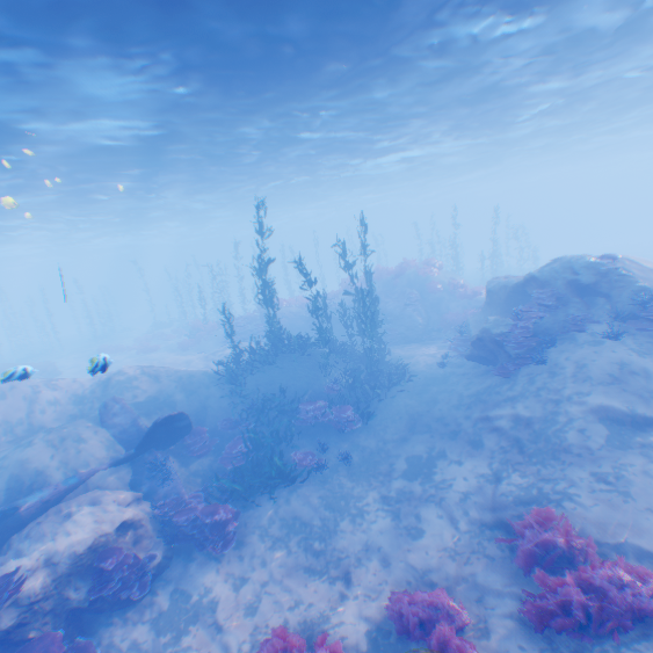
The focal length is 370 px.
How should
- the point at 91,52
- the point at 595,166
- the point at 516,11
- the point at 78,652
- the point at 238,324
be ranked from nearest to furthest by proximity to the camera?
the point at 78,652, the point at 91,52, the point at 516,11, the point at 238,324, the point at 595,166

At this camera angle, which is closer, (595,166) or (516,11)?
(516,11)

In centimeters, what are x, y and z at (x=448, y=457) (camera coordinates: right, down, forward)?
(383, 414, 1139)

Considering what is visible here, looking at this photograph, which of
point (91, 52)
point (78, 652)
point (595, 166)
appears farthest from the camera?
point (595, 166)

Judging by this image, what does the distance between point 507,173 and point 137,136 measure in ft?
172

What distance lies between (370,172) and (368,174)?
103 centimetres

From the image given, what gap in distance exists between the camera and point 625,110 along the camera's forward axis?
27972 mm

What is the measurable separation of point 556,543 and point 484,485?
249 centimetres

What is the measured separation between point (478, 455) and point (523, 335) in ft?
15.4

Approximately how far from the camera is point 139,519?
403 inches

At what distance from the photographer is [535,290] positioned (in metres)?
13.8

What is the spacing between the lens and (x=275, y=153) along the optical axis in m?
24.1

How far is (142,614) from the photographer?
353 inches

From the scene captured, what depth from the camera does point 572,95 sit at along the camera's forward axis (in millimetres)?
22108

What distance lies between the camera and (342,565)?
9511 mm

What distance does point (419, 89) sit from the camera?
17.4 m

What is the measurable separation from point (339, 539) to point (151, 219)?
4255 centimetres

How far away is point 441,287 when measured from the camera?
25.2m

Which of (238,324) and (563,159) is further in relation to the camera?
(563,159)

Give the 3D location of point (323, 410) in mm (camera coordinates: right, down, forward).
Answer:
(-127, 3316, 14416)

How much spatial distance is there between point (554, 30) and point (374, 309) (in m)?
12.3

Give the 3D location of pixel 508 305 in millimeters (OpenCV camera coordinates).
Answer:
(8352, -906, 16917)
